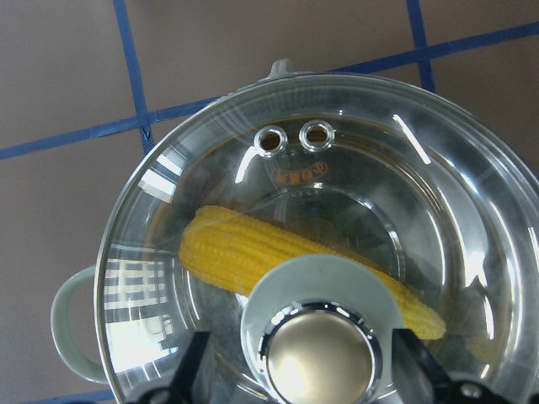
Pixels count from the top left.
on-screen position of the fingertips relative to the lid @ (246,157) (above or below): below
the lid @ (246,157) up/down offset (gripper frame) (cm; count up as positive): 8
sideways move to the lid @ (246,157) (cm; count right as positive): -3
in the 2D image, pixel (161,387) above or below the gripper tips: below
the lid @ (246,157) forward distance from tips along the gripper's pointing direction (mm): 87
